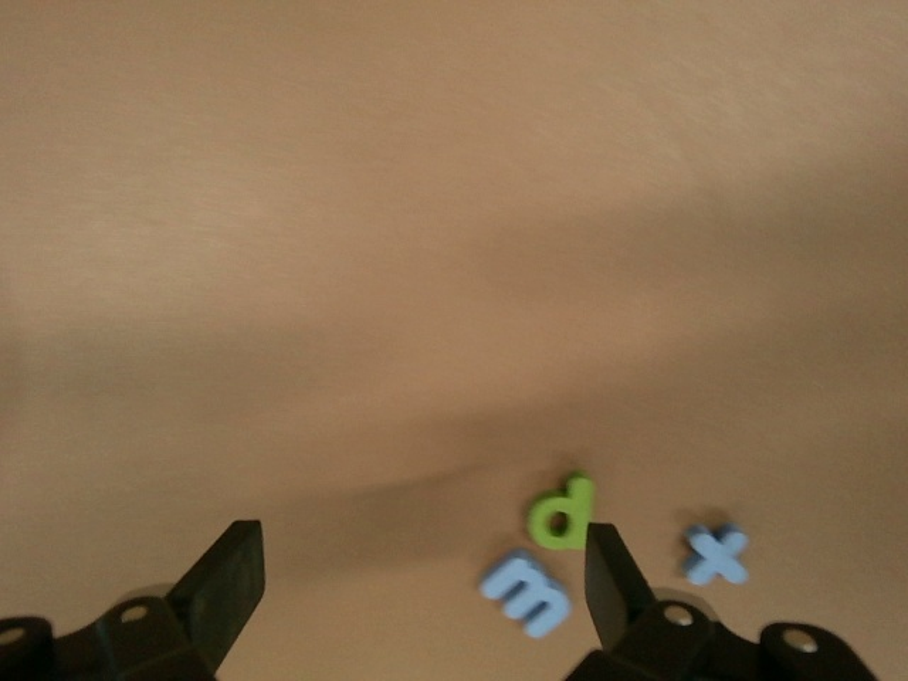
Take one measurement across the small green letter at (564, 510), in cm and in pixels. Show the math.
True span ≈ 2.4 cm
Edge pixels: (532, 507), (591, 514)
Span in pixels = sqrt((591 - 532)^2 + (514 - 507)^2) = 59 px
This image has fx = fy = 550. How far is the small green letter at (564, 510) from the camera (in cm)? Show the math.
Distance from the camera = focal length * true span / span in pixels = 550 * 2.4 / 59 = 22.4 cm
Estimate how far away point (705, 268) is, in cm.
21.0
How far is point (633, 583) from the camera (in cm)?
11.8
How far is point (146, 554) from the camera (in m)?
0.237
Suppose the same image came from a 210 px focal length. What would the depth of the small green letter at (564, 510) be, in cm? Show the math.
Distance from the camera = focal length * true span / span in pixels = 210 * 2.4 / 59 = 8.5 cm
